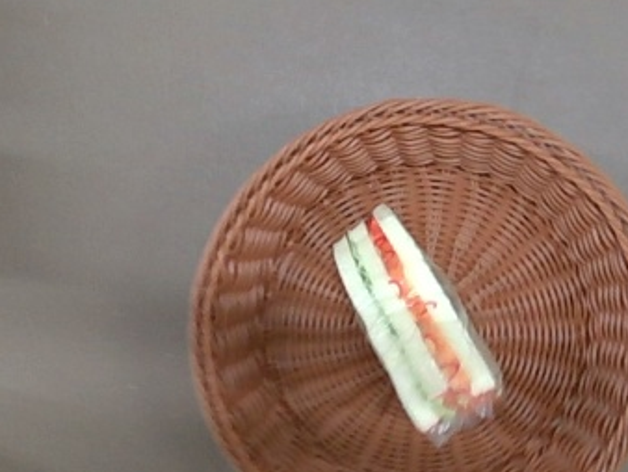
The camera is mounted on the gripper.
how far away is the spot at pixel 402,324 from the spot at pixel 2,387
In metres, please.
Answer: 0.307 m.
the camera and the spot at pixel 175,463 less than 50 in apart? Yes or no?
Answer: Yes.
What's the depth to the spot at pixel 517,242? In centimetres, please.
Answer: 46.5 cm.
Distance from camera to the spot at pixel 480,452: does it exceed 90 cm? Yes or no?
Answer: No.
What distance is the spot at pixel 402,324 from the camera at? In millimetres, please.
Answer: 400 mm.
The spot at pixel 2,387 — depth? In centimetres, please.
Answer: 53.2 cm.
